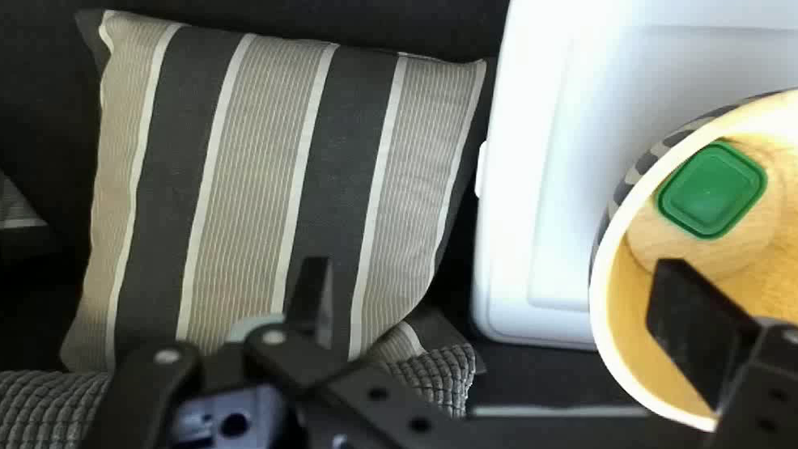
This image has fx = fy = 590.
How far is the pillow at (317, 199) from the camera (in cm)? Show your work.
Real size ≈ 37.4 cm
Opposite edges: (94, 190), (455, 206)
Apparent size = √((455 - 94)² + (206 - 190)²) = 361 px
Depth = focal length × real size / apparent size = 590 × 37.4 / 361 = 61.1 cm
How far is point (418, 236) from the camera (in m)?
0.60
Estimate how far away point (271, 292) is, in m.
0.56
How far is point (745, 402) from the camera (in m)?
0.09
